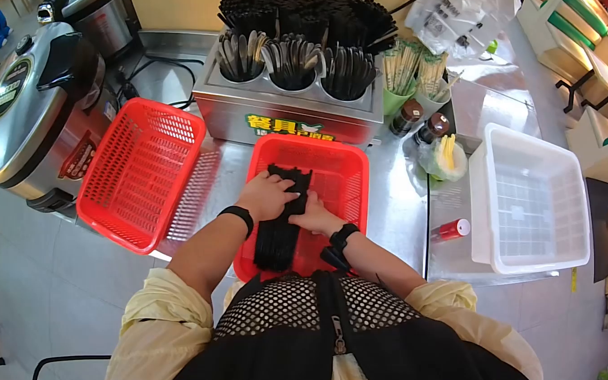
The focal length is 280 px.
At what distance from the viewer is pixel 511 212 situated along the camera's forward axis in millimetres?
750

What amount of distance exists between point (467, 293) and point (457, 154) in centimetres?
50.1

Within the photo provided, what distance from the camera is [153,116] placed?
2.118ft

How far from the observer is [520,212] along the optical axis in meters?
0.75

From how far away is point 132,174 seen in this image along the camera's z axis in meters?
0.67

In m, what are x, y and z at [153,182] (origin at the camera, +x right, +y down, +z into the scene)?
(-0.407, -0.010, 0.669)

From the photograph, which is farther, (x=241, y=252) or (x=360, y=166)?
(x=360, y=166)

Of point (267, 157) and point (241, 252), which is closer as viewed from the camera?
point (241, 252)

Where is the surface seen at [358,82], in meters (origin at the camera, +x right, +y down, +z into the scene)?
(0.116, -0.230, 0.558)

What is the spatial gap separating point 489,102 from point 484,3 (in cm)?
507.2

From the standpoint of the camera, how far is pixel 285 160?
2.277 feet

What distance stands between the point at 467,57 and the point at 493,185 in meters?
0.34

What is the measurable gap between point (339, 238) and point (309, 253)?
0.14 m

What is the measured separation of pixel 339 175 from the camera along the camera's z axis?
0.69m

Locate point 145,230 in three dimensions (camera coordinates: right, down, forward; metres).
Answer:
(-0.386, 0.107, 0.591)

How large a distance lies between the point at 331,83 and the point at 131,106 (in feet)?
1.77

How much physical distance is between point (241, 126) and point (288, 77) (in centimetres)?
19.9

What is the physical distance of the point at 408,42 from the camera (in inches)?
24.92

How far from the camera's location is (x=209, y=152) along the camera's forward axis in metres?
0.77

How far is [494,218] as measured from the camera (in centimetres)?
56.6
